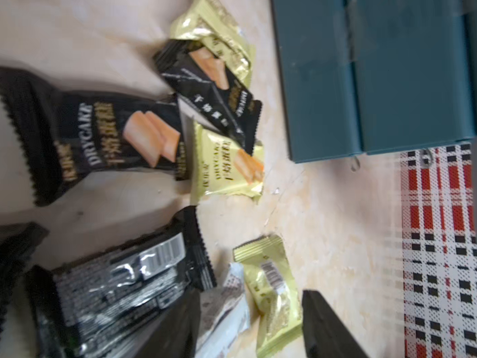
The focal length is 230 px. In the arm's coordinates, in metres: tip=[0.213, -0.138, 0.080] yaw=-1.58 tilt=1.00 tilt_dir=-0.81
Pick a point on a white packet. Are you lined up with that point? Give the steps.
White packet: pixel (220, 321)
Spot straight below the gripper: (175, 277)
Gap right in the image ≈ 0.024 m
Gap up in the image ≈ -0.027 m
Image right, in the arm's axes = (cos(yaw), sin(yaw)) = (cos(-1.58), sin(-1.58)) = (-0.009, -1.000)
Image up, in the arm's axes = (-sin(yaw), cos(yaw)) = (1.000, -0.009)
Move = gap right × image right + gap up × image up = 0.024 × (-0.009, -1.000) + (-0.027) × (1.000, -0.009) = (-0.027, -0.024) m
Goal = tip + move = (0.213, -0.138) + (-0.027, -0.024) = (0.186, -0.162) m
Distance to move = √((-0.027)² + (-0.024)²) = 0.036 m
Lined up (within 0.02 m)? 0.036 ≥ 0.02, so no
